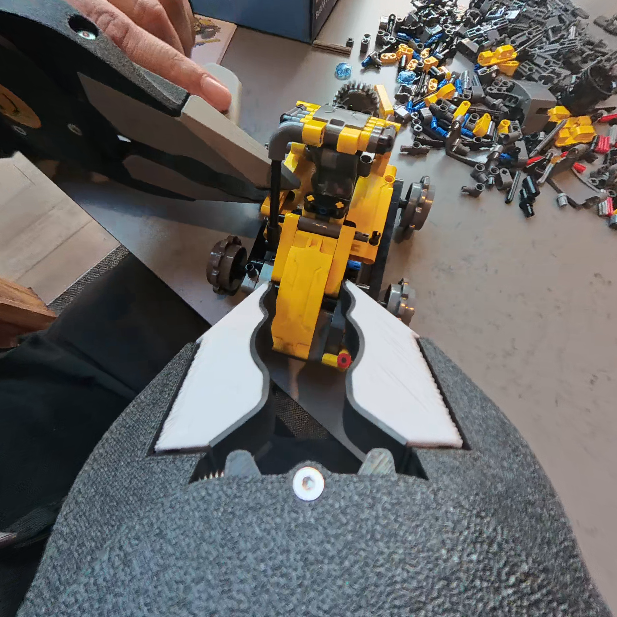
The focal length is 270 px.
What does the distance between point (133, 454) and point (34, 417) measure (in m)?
0.21

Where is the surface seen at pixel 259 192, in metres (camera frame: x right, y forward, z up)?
(-0.029, 0.161, 0.069)

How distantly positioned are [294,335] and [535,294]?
0.586 feet

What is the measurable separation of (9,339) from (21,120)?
3.327 feet

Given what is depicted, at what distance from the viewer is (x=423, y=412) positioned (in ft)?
0.23

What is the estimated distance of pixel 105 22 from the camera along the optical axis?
0.378 feet

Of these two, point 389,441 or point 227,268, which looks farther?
point 227,268

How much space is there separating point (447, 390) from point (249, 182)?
137 millimetres

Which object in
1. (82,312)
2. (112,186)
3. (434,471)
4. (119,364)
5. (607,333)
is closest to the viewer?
(434,471)

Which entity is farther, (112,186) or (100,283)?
(100,283)

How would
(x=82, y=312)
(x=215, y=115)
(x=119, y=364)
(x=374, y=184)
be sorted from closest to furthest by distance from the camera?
(x=215, y=115), (x=374, y=184), (x=119, y=364), (x=82, y=312)

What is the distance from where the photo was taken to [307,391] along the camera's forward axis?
0.574 ft

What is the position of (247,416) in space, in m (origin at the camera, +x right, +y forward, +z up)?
(-0.016, 0.068, -0.027)

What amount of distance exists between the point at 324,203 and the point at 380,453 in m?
0.12

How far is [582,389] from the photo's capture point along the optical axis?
17.1 centimetres

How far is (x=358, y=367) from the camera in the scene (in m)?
0.08

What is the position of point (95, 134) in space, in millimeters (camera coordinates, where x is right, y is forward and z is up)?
(-108, 138, 88)

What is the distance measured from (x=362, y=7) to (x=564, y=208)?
29.9 centimetres

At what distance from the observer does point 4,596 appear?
5.18 inches

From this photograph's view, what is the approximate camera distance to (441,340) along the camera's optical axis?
184mm

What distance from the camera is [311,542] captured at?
4.4 cm

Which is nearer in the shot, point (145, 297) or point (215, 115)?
point (215, 115)

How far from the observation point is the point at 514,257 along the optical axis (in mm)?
202
